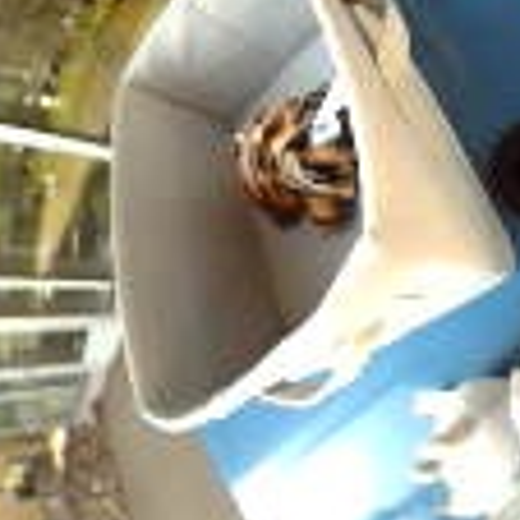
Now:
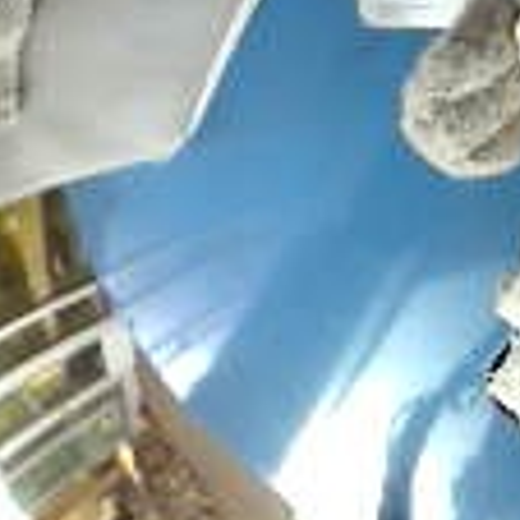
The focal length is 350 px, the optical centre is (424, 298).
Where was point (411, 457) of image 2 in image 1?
out of view
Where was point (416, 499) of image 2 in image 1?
out of view
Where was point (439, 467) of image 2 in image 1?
out of view
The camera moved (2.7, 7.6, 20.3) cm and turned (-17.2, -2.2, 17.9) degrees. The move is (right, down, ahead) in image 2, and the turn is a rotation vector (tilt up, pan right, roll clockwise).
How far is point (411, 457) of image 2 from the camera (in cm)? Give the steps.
Same point in image 1: out of view, so can't triangulate
Estimated depth: about 16.2 cm
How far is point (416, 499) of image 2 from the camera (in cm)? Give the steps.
Same point in image 1: out of view, so can't triangulate
Estimated depth: about 17.8 cm
